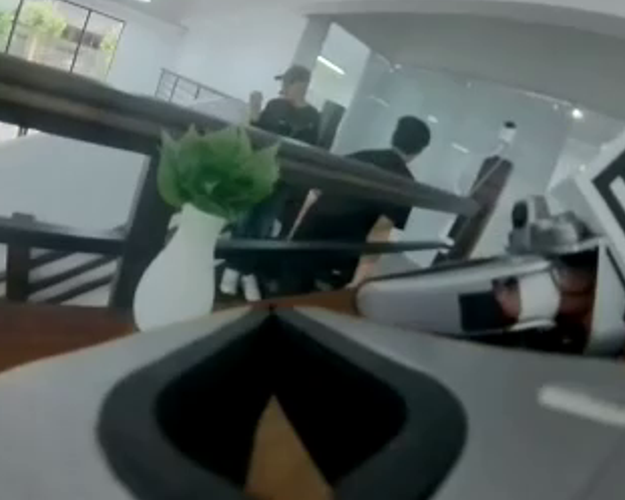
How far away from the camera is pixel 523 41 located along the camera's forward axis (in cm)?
254.3

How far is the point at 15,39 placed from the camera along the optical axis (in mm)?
3408

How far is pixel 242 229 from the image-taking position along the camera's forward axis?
2332mm

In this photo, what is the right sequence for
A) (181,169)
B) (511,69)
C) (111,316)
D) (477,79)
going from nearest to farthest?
1. (181,169)
2. (111,316)
3. (511,69)
4. (477,79)

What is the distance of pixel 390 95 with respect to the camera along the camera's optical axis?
161.02 inches

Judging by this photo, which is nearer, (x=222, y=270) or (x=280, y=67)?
(x=222, y=270)

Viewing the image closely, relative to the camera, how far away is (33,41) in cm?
365.0

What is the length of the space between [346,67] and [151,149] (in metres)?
4.345

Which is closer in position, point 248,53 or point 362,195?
point 362,195

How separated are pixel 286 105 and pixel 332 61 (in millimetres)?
2535

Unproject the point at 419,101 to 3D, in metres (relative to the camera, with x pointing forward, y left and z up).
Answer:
(3.849, -1.560, 1.990)

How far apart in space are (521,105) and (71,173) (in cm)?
442.5

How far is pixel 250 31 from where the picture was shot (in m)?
3.487

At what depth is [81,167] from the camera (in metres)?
1.564

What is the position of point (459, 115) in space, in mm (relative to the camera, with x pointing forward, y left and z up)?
(3516, -1945, 1613)

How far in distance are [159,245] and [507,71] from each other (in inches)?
159.04

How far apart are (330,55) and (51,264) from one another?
4.115 m

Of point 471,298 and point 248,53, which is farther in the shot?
point 248,53

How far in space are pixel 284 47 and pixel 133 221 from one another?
3489mm

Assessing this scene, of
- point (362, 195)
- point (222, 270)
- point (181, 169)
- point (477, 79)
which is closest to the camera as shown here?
point (181, 169)

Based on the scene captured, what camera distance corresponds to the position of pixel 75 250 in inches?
15.44

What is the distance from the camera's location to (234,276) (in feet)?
7.402

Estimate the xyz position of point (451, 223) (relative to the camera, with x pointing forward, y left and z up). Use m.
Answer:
(1.530, -0.706, 0.108)
